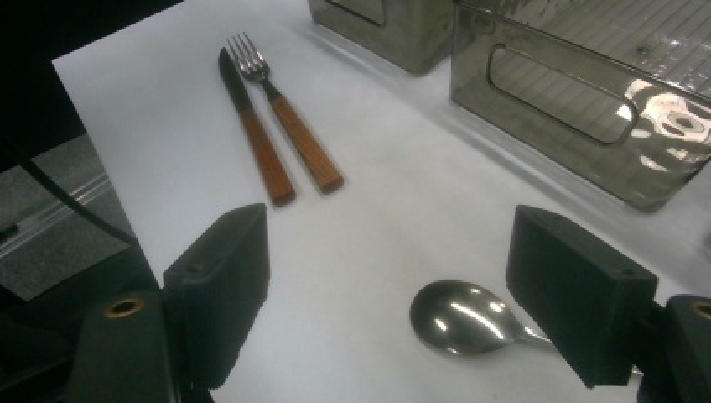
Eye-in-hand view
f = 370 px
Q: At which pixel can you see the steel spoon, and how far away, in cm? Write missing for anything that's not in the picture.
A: x=465, y=318, 18.3 cm
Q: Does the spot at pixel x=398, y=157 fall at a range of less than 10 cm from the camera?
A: No
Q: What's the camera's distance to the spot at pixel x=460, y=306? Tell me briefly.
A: The distance between the lens and the spot at pixel x=460, y=306 is 18.7 cm.
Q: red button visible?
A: No
